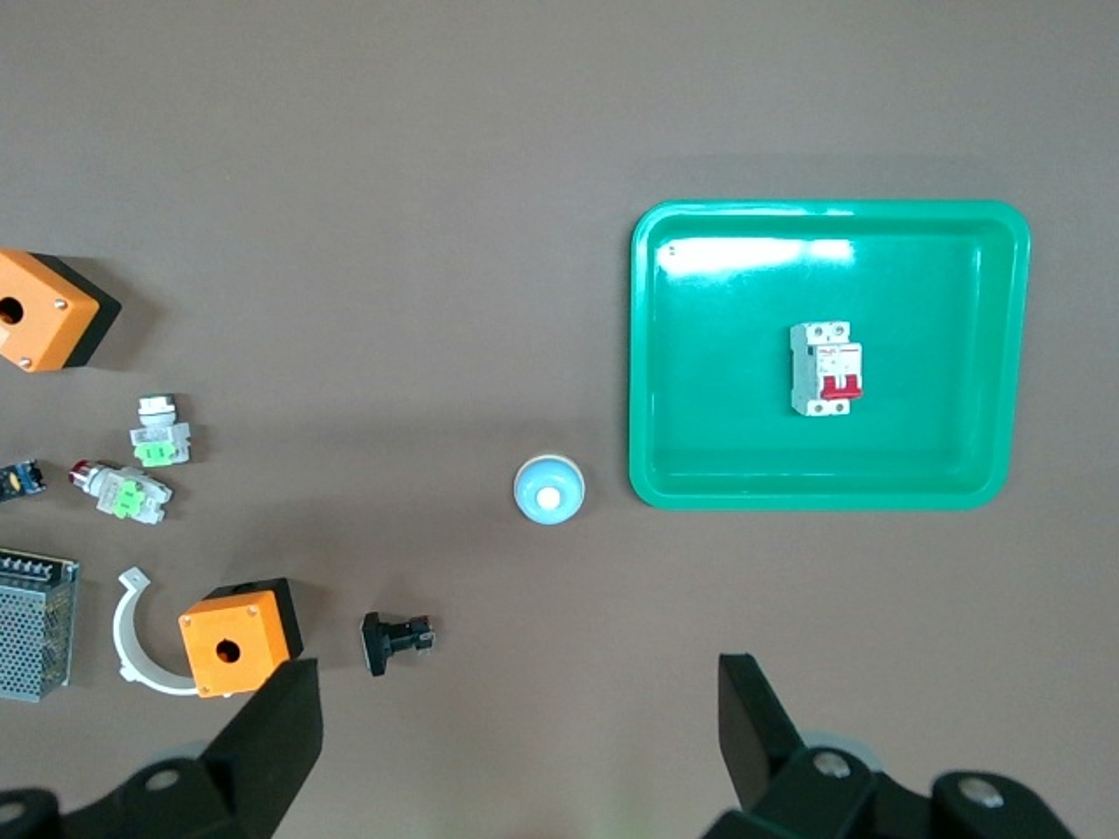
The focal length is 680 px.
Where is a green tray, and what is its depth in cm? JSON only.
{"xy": [927, 275], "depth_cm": 58.7}
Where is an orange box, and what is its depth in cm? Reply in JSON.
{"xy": [242, 630], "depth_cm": 57.7}
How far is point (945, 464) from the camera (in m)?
0.61
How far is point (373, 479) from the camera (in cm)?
62.3
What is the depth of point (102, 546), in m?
0.64
